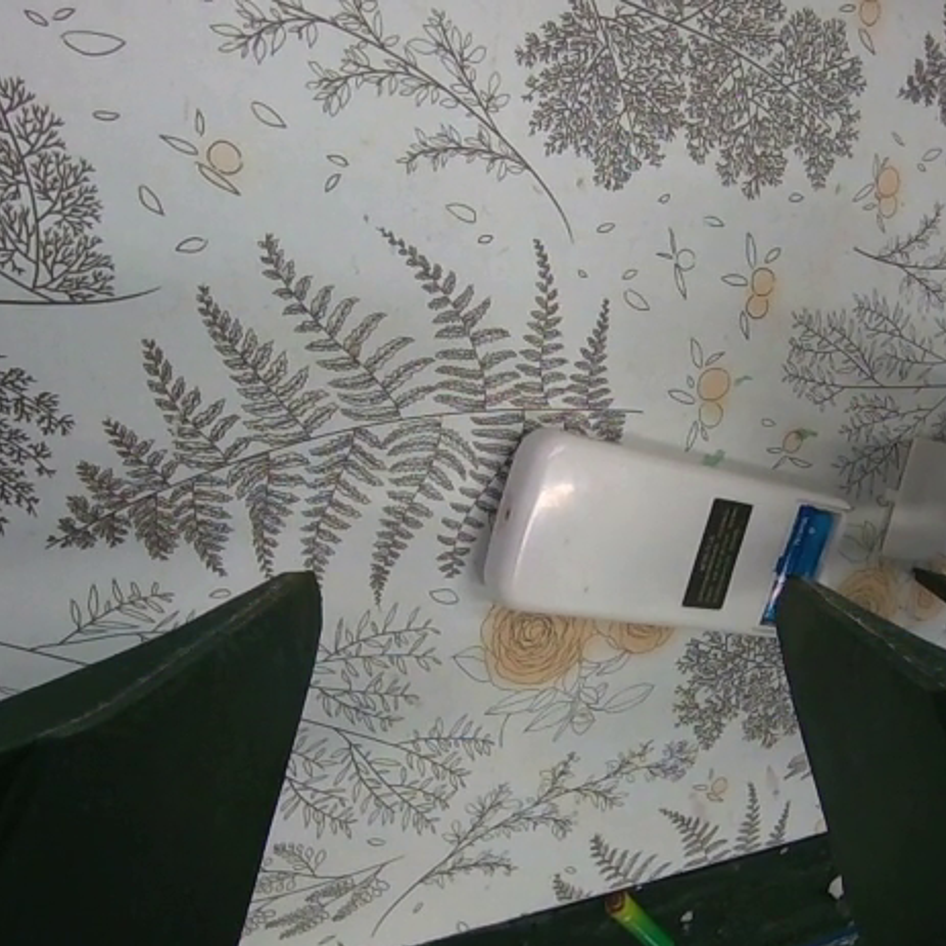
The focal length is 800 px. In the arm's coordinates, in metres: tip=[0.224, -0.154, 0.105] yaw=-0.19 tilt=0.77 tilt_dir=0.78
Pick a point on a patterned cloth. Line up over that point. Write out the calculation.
Patterned cloth: pixel (270, 264)
Spot straight below the gripper: (401, 487)
Gap right in the picture ≈ -0.031 m
Gap up in the picture ≈ 0.059 m
Picture right, in the arm's axes = (cos(yaw), sin(yaw)) = (cos(-0.19), sin(-0.19)) = (0.982, -0.189)
Picture up, in the arm's axes = (-sin(yaw), cos(yaw)) = (0.189, 0.982)
Move = gap right × picture right + gap up × picture up = -0.031 × (0.982, -0.189) + 0.059 × (0.189, 0.982) = (-0.019, 0.064) m
New position = tip + move = (0.224, -0.154) + (-0.019, 0.064) = (0.205, -0.090) m
Distance to move = √((-0.019)² + 0.064²) = 0.067 m
Lined up before moving (within 0.02 m)? 0.067 ≥ 0.02, so no
